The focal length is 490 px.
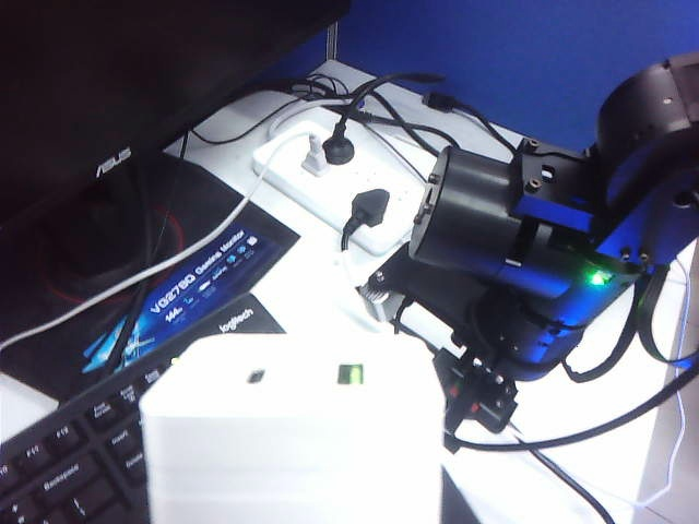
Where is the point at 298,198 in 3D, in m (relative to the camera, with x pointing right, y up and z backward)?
(-0.062, 0.067, -0.510)

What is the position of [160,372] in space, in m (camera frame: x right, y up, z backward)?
(-0.143, -0.079, -0.357)

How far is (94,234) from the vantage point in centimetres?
39.6

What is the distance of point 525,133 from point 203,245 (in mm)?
508

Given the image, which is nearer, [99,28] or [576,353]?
[99,28]

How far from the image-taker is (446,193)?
22.3 cm

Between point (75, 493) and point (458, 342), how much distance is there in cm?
25.5

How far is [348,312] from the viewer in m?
0.448

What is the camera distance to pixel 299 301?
448mm

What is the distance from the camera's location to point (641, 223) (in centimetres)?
19.4

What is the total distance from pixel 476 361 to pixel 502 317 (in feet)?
0.163

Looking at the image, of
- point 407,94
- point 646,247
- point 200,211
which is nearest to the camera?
point 646,247

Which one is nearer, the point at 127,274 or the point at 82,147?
the point at 82,147

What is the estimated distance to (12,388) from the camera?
14.57 inches

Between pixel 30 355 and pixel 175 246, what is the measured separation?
14.0 centimetres

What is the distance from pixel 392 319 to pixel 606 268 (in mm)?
159

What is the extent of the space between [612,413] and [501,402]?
0.610ft

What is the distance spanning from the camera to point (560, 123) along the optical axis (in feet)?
2.246

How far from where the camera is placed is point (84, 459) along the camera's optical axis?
0.317 meters

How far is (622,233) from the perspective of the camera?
20.0 cm

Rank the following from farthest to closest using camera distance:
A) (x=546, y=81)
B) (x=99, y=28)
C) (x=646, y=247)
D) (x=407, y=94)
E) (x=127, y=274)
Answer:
(x=407, y=94)
(x=546, y=81)
(x=127, y=274)
(x=99, y=28)
(x=646, y=247)

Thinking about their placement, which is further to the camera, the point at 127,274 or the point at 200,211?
the point at 200,211

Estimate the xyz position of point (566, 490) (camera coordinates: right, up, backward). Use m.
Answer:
(0.158, -0.174, -0.380)
